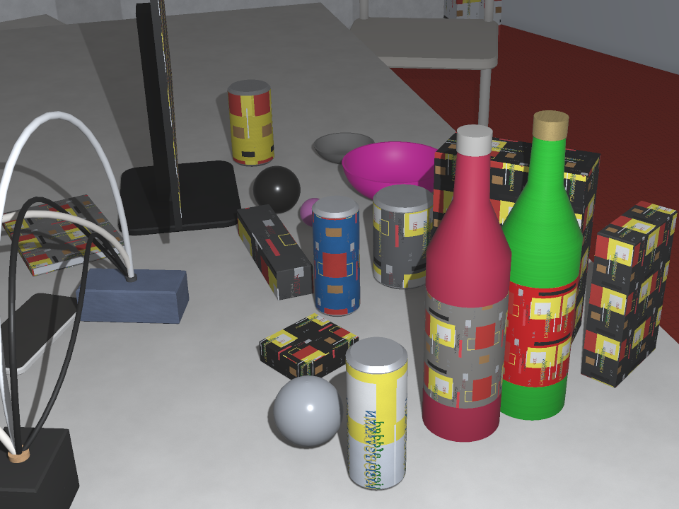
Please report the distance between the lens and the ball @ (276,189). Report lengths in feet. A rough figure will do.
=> 4
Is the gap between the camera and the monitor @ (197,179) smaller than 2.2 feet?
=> Nope
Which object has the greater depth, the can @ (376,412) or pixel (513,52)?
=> pixel (513,52)
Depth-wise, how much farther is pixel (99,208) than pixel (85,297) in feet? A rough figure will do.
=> 1
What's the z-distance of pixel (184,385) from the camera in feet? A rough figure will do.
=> 3
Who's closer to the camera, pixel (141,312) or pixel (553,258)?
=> pixel (553,258)
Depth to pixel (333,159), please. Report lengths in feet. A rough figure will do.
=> 5
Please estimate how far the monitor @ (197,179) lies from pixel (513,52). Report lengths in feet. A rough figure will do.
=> 10
